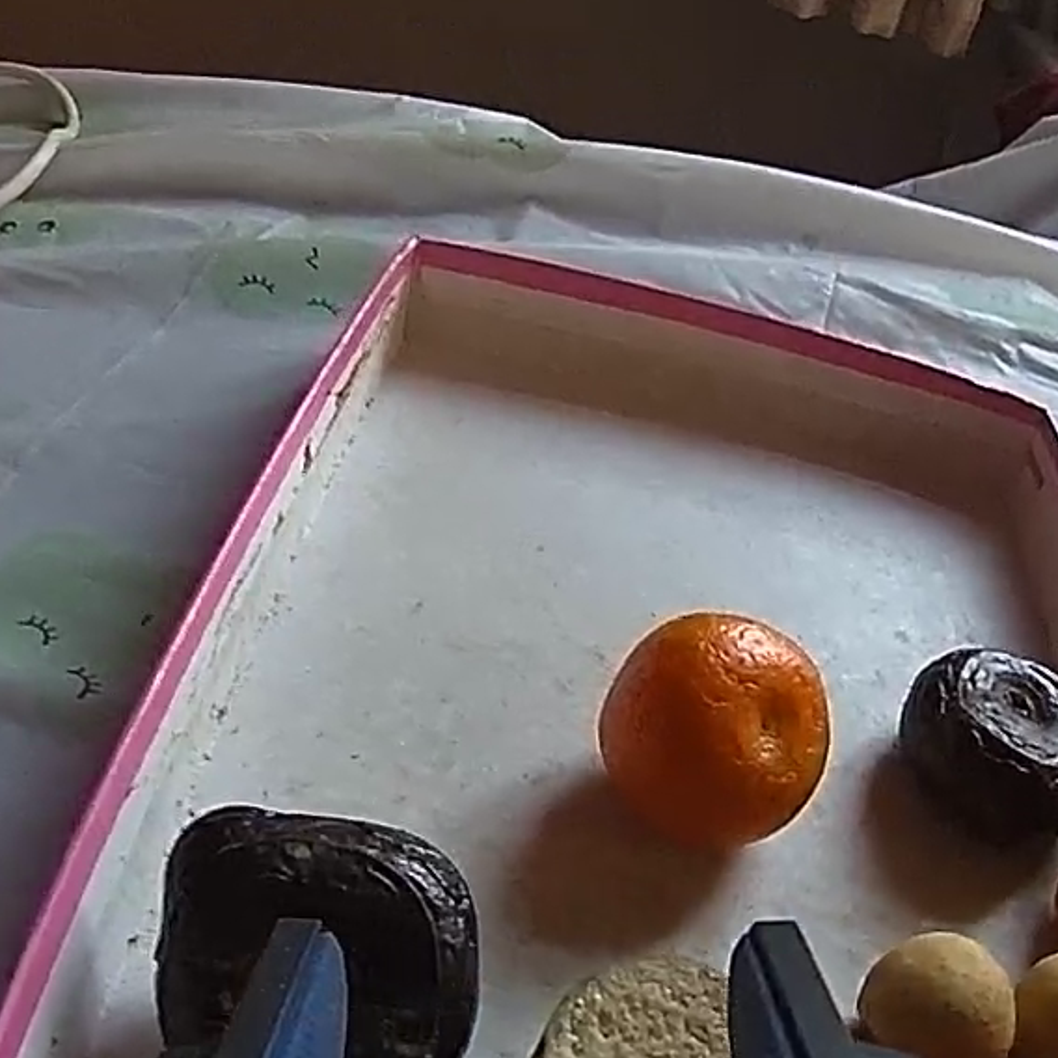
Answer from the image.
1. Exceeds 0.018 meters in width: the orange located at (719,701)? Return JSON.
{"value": true}
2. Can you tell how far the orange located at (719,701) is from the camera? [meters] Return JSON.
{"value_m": 0.185}
